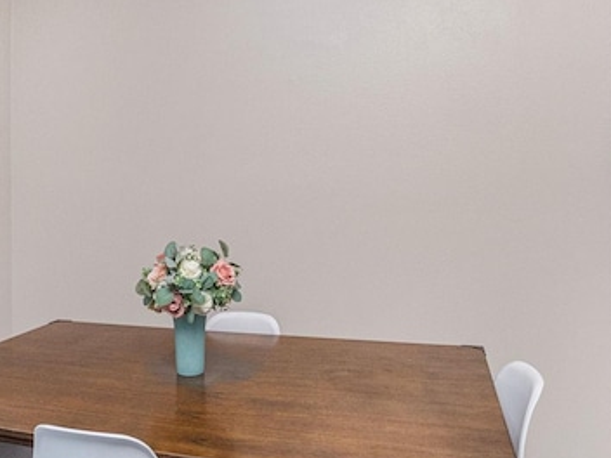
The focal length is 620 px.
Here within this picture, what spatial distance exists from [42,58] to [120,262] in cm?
116

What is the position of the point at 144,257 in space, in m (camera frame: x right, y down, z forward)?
(-0.79, 0.14, 2.99)

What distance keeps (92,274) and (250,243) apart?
2.84 ft

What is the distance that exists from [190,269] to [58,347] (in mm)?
671

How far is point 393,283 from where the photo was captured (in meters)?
2.75

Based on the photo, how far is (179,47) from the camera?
286cm

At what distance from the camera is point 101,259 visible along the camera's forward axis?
3.05 meters

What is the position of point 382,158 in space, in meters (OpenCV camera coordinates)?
(0.32, -0.30, 2.71)

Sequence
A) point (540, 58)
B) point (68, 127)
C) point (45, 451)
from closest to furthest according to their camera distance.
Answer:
point (45, 451), point (540, 58), point (68, 127)

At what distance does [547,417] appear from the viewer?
2688 millimetres

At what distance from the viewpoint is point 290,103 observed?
277 centimetres

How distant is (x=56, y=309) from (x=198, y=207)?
0.96 metres

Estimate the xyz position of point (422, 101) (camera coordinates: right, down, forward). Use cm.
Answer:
(48, -54, 266)

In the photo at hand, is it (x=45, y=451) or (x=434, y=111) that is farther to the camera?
(x=434, y=111)

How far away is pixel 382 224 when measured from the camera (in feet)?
8.96

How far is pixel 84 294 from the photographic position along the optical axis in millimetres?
3074

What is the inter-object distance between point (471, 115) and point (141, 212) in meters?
1.56

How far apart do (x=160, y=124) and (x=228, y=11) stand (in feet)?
2.05

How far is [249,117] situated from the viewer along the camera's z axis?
2.82m

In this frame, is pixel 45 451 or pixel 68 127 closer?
pixel 45 451

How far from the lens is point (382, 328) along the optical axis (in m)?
2.76

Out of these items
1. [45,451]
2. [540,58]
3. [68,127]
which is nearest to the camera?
[45,451]

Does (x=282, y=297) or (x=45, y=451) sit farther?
(x=282, y=297)
